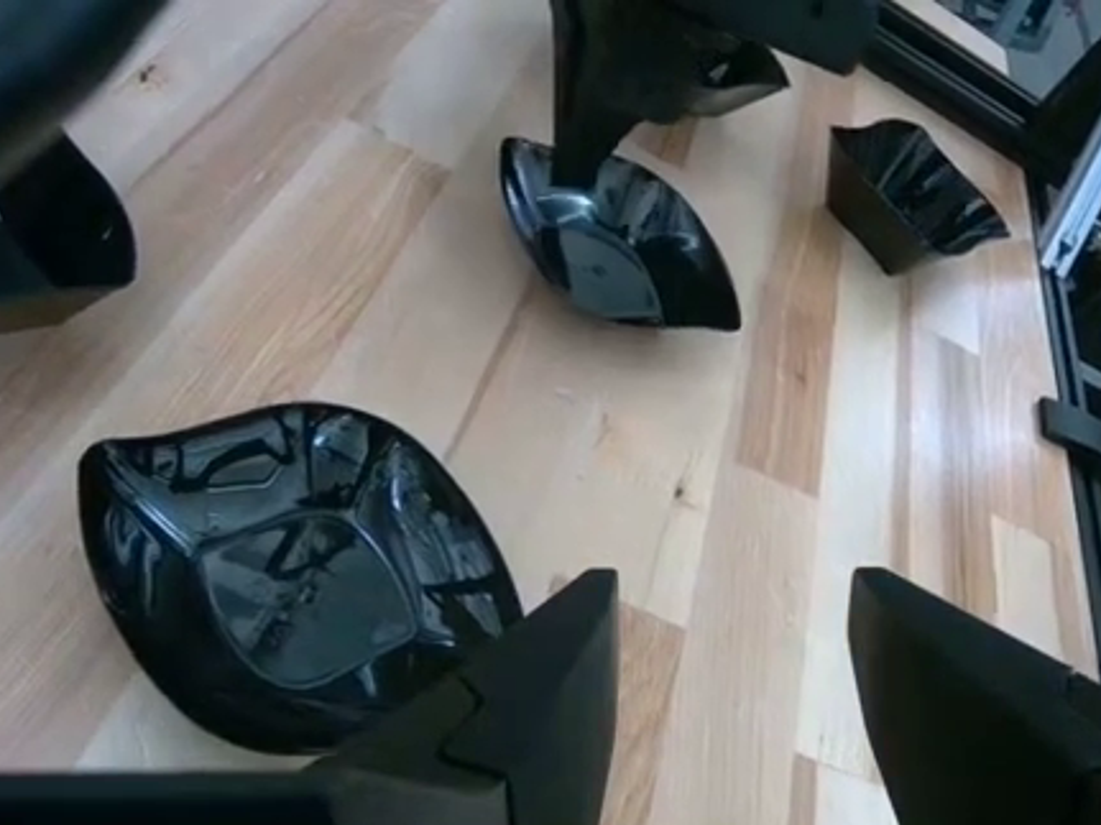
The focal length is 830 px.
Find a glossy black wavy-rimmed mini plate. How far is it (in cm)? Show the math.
Position in the image: (292, 552)
Endpoints: (130, 648), (435, 460)
Apparent span = √((435 - 130)² + (648 - 460)²) = 358 px
Actual span ≈ 8.0 cm
Distance from the camera = focal length × actual span / apparent span = 830 × 8.0 / 358 = 18.5 cm
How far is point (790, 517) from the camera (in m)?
0.310
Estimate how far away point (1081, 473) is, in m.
0.415
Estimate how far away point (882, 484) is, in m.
0.343
